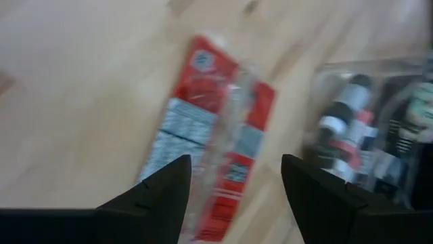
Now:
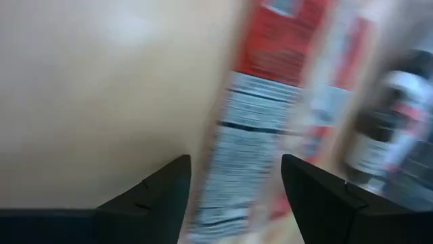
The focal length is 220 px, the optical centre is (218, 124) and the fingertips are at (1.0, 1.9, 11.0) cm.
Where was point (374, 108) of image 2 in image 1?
[314, 142]
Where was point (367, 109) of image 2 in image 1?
[308, 143]
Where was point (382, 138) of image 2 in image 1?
[326, 166]
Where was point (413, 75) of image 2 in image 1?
[338, 119]
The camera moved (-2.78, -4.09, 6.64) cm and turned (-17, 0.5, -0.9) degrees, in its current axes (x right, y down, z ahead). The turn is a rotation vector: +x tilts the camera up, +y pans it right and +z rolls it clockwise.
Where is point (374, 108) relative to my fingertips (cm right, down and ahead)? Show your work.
Same point in image 1: (314, 142)
Lens distortion: small
With the camera's turn undone = (314, 142) rotated by (17, -0.5, 0.9) degrees = (314, 78)
Shift in x = 314 − 374 = -60 px
Pixels from centre = 314 − 218 = 96 px
Depth = (focal length × move right − pixels from centre × move ahead) / shift = (220 × (-2.78) − 96 × 6.64) / (-60) = (-611.6 − 637.44) / (-60) = -1249.04 / (-60) = 20.8 cm
Right of the camera ≈ 14.9 cm
Down from the camera ≈ -1.5 cm
Offset = (right, down, depth) − fingertips = (14.9, -1.5, 20.8) − (1.0, 1.9, 11.0) = (13.9, -3.4, 9.8) cm
Between the fingers? no
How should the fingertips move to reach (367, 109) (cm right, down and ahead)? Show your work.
Same point in image 1: (308, 143)
Lens distortion: small
With the camera's turn undone = (308, 143) rotated by (17, -0.5, 0.9) degrees = (308, 78)
Shift in x = 308 − 367 = -59 px
Pixels from centre = 308 − 218 = 90 px
Depth = (focal length × move right − pixels from centre × move ahead) / shift = (220 × (-2.78) − 90 × 6.64) / (-59) = (-611.6 − 597.6) / (-59) = -1209.2 / (-59) = 20.5 cm
Right of the camera = (x − centre x) × depth / focal length = (367 − 218) × 20.5 / 220 = 13.9 cm
Down from the camera = (y − centre y) × depth / focal length = (109 − 124) × 20.5 / 220 = -1.4 cm
Offset = (right, down, depth) − fingertips = (13.9, -1.4, 20.5) − (1.0, 1.9, 11.0) = (12.9, -3.3, 9.5) cm
Between the fingers? no
